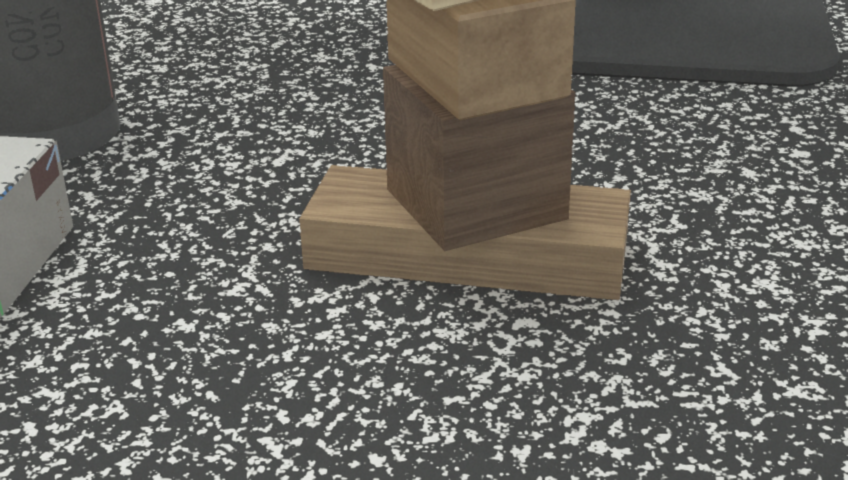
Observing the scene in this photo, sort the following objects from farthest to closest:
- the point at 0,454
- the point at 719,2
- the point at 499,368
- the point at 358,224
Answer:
the point at 719,2 > the point at 358,224 > the point at 499,368 > the point at 0,454

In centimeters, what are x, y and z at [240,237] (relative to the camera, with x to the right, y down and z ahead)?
(-7.0, -0.1, 45.1)

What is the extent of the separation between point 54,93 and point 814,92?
34.3 cm

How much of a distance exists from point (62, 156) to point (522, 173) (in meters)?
0.22

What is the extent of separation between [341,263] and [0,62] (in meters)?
0.17

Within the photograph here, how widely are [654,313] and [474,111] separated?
0.10 metres

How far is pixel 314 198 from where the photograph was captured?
43.1 centimetres

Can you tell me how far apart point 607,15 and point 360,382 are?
31.7 cm

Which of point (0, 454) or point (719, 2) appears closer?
point (0, 454)

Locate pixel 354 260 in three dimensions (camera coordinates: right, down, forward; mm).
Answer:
(-25, 7, 424)

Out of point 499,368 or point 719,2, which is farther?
point 719,2

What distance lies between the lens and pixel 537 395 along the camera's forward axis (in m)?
0.37

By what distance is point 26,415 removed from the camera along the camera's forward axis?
14.27 inches

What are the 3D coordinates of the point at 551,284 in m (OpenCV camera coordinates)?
(0.044, 0.015, 0.412)

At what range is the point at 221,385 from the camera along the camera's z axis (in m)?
0.37

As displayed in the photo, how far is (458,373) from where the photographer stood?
377mm

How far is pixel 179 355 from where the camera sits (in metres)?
0.39

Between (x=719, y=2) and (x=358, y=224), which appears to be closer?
(x=358, y=224)

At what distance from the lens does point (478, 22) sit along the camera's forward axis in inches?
14.07

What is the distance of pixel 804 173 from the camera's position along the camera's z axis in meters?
0.49

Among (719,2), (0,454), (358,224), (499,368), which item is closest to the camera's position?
(0,454)

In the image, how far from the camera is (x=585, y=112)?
0.54 metres

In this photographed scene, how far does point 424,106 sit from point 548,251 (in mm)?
67
